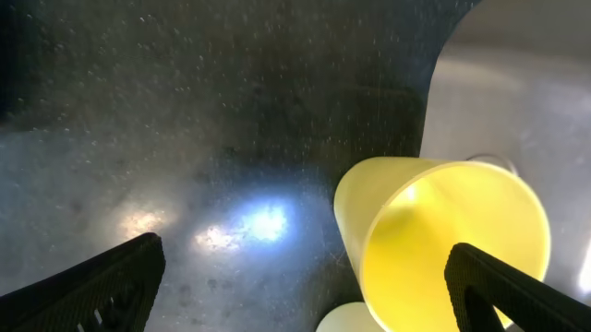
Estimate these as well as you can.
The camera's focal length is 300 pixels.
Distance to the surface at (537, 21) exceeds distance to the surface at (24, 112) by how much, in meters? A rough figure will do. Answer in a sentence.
The depth gap between the surface at (24, 112) and the farther surface at (537, 21) is 0.04 metres.

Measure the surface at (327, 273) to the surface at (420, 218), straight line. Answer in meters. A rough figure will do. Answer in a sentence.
Taking depth into account, the surface at (327, 273) and the surface at (420, 218) are 0.07 metres apart.

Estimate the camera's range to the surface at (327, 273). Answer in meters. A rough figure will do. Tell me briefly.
The scene depth at the surface at (327, 273) is 0.20 metres.

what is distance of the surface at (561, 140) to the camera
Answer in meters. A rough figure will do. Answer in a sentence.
The estimated depth of the surface at (561, 140) from the camera is 0.21 metres.

